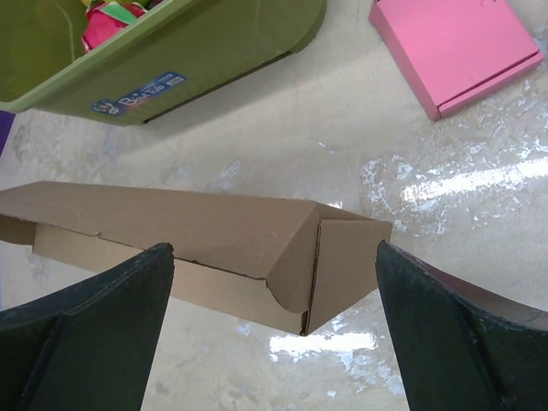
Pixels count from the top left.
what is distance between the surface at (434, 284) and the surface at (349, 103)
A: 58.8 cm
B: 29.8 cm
B
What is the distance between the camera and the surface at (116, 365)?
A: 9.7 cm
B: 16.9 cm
A
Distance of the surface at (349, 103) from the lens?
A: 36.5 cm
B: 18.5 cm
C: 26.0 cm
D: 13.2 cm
A
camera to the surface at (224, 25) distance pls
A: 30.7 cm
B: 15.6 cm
A
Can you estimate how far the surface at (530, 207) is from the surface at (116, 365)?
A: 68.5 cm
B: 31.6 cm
B
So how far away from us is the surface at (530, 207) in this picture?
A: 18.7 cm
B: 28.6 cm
B
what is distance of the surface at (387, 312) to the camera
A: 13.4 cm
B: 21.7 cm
A
